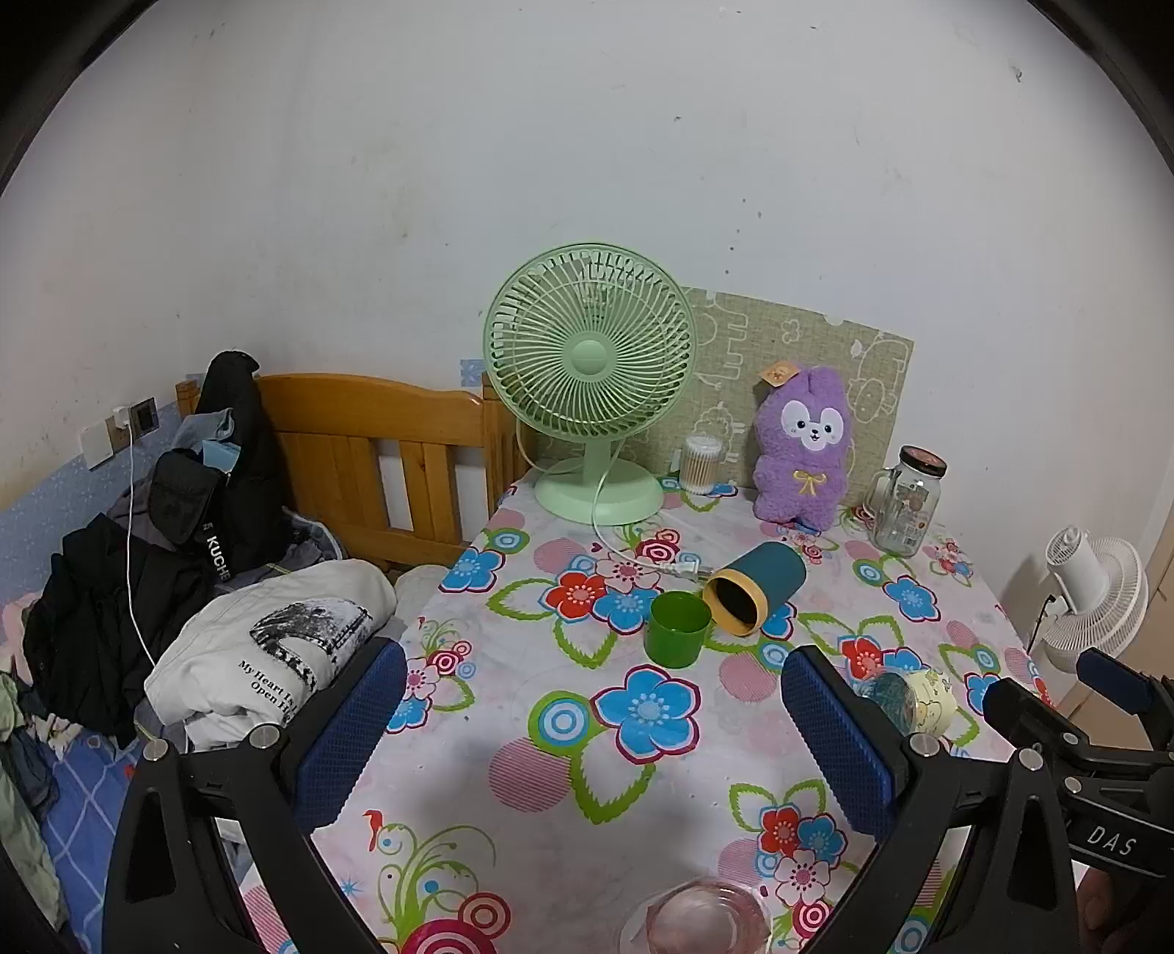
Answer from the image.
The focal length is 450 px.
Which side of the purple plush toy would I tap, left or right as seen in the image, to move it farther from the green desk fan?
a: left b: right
a: left
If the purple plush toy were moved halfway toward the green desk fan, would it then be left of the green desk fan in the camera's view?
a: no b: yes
a: no
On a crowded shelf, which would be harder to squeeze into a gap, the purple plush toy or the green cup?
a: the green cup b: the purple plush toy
b: the purple plush toy
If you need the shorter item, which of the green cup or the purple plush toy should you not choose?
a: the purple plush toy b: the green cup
a: the purple plush toy
